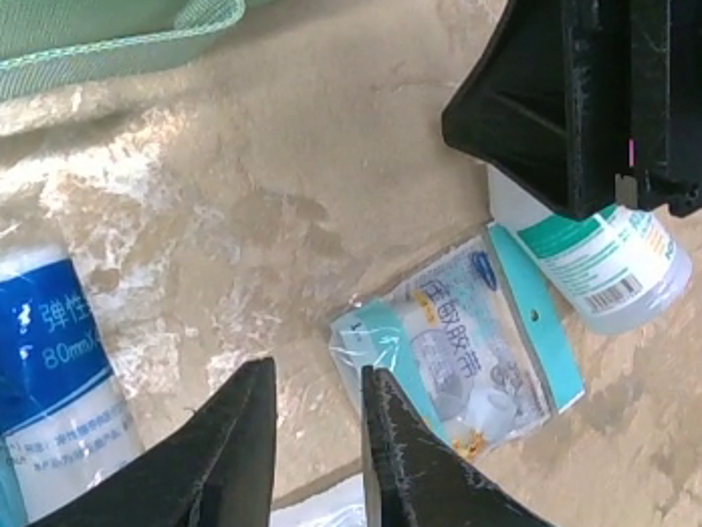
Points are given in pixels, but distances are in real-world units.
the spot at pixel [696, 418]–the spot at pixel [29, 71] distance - 311 mm.
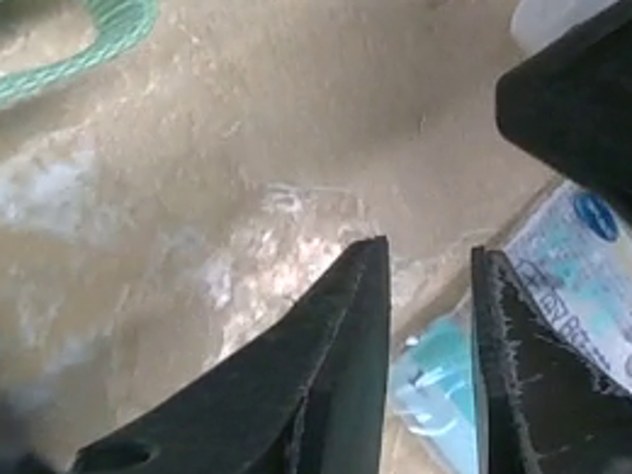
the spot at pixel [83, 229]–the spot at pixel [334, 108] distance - 58 mm.
